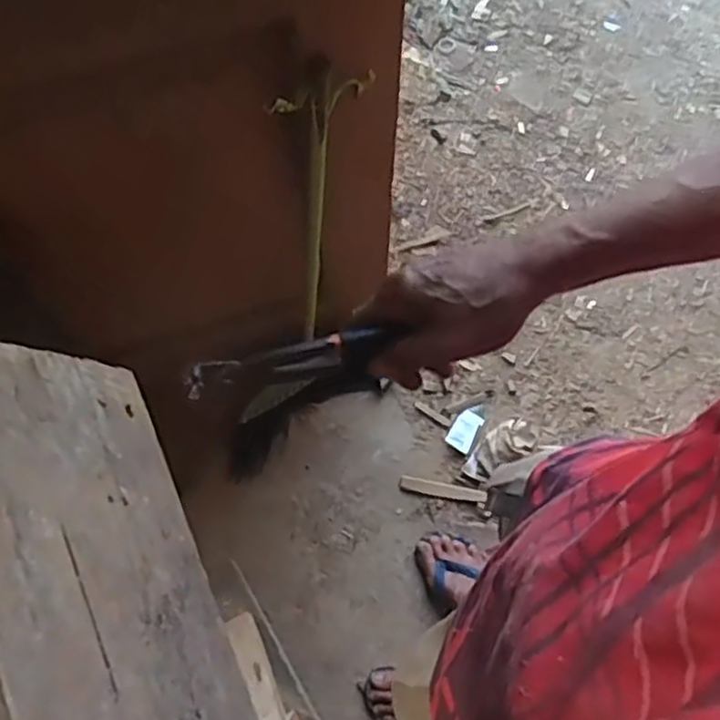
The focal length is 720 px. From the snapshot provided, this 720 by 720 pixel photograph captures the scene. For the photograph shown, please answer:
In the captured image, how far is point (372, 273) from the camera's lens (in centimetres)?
117.4

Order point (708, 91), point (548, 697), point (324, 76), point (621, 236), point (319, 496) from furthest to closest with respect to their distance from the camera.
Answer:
point (708, 91) > point (319, 496) > point (324, 76) > point (621, 236) > point (548, 697)

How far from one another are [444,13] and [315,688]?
142.9 centimetres

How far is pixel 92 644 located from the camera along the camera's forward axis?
0.355 metres

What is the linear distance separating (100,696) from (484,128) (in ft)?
4.618

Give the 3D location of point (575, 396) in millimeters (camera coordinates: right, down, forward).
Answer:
(404, 68, 1349)

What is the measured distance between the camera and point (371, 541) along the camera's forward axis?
1312 millimetres

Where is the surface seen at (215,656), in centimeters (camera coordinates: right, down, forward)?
(-8.8, 18.1, 44.0)

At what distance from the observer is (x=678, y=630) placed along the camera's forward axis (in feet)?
0.926

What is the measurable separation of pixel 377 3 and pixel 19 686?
2.126 ft

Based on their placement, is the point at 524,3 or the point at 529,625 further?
the point at 524,3

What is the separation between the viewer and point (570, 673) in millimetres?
359

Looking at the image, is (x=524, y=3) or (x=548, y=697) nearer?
(x=548, y=697)

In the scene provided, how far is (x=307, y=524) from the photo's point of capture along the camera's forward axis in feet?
4.342

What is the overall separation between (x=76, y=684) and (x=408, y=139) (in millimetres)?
1364

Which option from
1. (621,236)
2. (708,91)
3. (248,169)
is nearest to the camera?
(621,236)

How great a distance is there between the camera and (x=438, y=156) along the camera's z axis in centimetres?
151.3

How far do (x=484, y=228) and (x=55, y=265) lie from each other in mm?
872

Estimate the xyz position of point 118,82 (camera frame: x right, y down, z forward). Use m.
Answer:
(-0.227, -0.261, 0.676)

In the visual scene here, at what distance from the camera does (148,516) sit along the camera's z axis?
446 millimetres

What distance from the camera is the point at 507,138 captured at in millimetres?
1523

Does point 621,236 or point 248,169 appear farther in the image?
point 248,169

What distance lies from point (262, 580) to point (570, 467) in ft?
2.712
